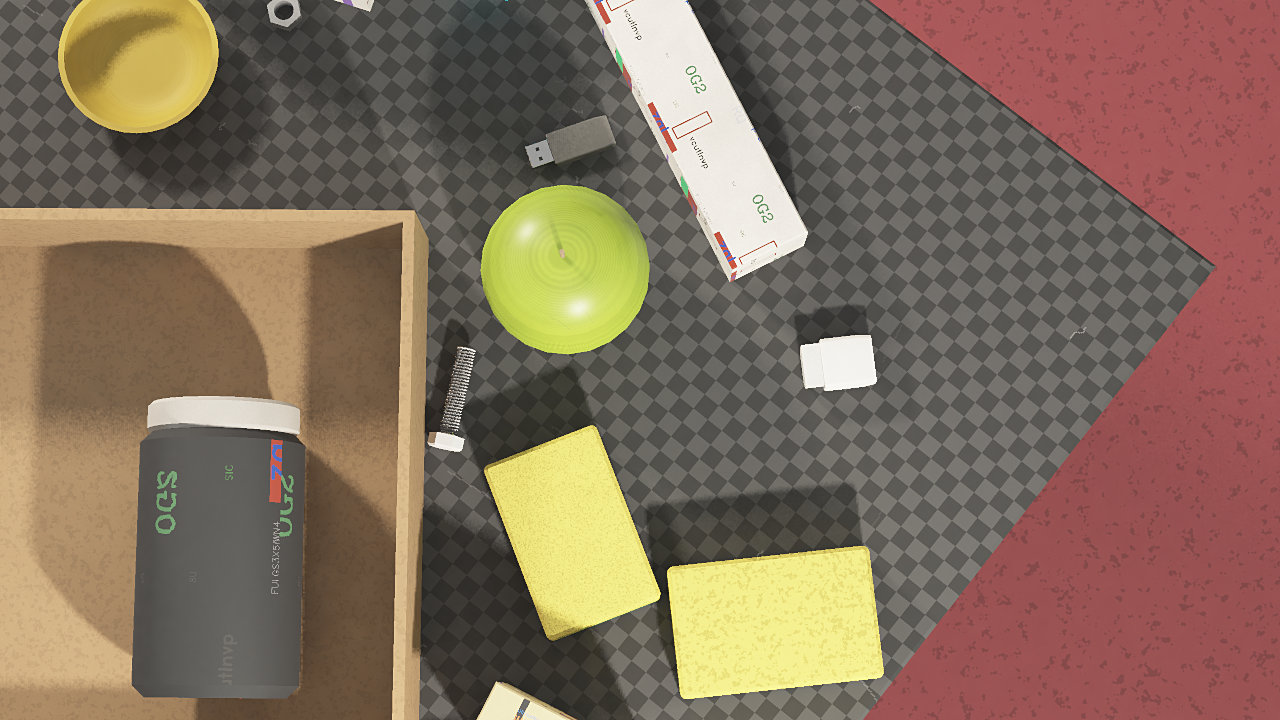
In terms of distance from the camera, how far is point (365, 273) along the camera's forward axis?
1260mm

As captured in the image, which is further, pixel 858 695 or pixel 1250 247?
pixel 1250 247

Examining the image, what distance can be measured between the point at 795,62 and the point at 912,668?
817 millimetres

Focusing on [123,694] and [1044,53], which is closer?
[123,694]

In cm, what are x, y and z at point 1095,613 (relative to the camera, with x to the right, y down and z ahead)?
(36.8, 20.5, 198.0)

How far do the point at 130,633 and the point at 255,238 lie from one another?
8.21 inches

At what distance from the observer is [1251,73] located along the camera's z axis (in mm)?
2041

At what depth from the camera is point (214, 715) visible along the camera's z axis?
1.23 meters

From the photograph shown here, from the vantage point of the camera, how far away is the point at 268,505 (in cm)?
117.4

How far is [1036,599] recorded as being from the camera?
1982mm

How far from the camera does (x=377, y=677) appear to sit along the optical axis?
4.039 ft

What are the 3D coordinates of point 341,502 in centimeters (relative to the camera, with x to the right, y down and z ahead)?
(-15.1, 7.2, 124.3)

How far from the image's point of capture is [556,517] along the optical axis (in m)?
1.22

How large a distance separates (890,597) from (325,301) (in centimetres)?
32.5

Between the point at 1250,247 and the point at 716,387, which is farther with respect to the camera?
the point at 1250,247

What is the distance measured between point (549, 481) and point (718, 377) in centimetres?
10.5

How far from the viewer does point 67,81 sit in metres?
1.25
